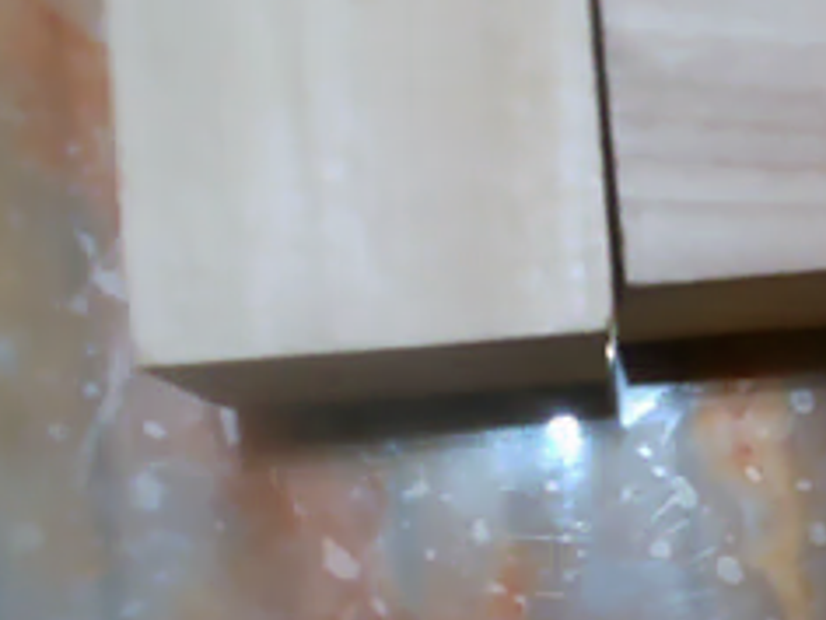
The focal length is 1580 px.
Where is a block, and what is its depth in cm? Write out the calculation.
Location: (351, 40)
Edges: (121, 160), (600, 125)
Size in the image = sqrt((600 - 121)^2 + (160 - 125)^2) = 480 px
True size ≈ 5.8 cm
Depth = focal length * true size / size in the image = 1580 * 5.8 / 480 = 19.1 cm
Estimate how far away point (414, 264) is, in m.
0.192
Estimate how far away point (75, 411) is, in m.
0.247
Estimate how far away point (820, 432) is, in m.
0.251
